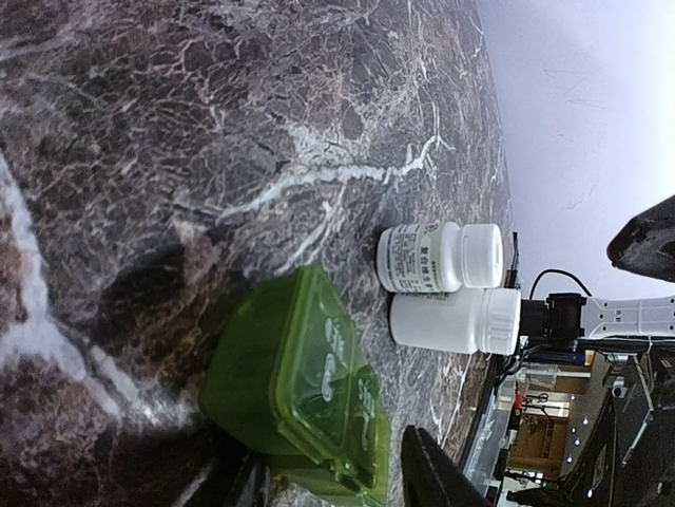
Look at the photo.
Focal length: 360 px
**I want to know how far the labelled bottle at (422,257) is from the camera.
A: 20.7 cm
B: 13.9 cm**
B

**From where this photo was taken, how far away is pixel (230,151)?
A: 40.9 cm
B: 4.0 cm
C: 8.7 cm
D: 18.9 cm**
C

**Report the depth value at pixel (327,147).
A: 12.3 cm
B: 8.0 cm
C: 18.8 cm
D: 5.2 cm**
A

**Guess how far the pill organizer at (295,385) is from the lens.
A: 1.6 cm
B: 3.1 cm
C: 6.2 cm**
C

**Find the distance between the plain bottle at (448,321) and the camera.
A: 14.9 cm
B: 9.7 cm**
A

